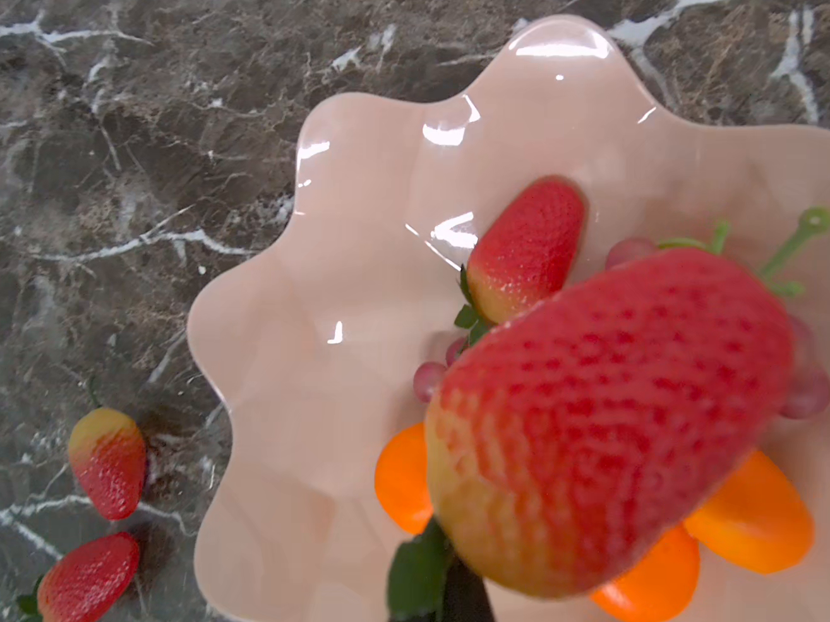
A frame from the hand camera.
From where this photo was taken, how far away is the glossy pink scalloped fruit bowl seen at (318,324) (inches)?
Its depth is about 8 inches.
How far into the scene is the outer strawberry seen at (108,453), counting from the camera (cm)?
Looks like 24 centimeters.
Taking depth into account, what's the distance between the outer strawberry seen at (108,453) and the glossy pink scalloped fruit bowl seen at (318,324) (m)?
Approximately 0.15 meters.
